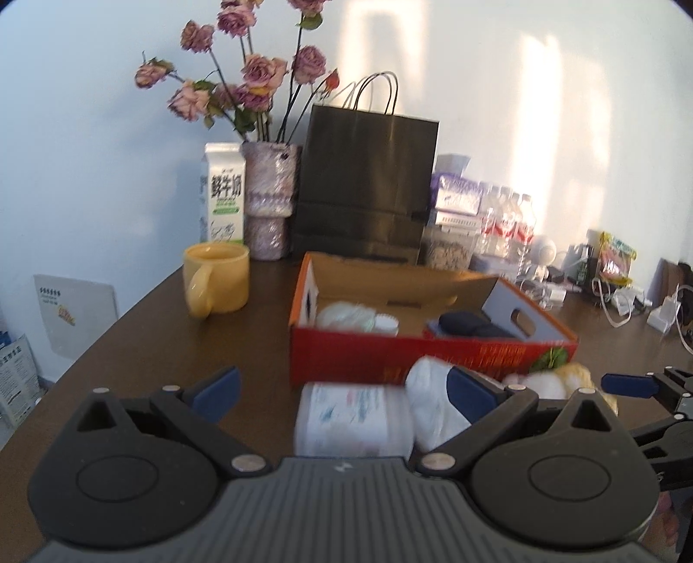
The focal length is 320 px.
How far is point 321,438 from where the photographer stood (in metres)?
0.203

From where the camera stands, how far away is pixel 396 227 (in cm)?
63.4

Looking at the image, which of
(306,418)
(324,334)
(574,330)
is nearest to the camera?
(306,418)

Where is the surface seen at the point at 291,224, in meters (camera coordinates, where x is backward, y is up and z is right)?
(-0.658, 0.134, -0.109)

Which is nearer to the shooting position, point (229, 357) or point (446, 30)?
point (229, 357)

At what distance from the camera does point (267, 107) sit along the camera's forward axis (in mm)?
495

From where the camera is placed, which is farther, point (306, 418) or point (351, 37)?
point (351, 37)

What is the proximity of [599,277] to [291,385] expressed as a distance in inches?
36.13

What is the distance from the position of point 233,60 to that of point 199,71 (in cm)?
9.1

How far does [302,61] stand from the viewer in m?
0.442

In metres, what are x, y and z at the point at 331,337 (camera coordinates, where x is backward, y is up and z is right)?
(-0.275, -0.042, -0.011)

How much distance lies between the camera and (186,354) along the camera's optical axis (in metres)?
0.326

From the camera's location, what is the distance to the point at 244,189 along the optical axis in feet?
1.926

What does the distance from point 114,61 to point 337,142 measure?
709 mm

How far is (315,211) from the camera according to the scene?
62.2 cm

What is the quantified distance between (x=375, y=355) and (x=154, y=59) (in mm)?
658

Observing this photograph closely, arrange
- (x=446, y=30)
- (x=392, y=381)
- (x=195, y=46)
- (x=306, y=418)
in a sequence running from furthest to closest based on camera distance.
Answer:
(x=446, y=30)
(x=195, y=46)
(x=392, y=381)
(x=306, y=418)

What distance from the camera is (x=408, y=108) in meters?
0.644

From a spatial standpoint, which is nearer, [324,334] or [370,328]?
[324,334]

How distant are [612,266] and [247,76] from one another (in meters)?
1.084

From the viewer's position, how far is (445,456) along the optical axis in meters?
0.061

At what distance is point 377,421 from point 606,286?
0.896 metres

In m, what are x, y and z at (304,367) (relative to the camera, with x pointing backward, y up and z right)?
(-0.289, -0.072, -0.037)
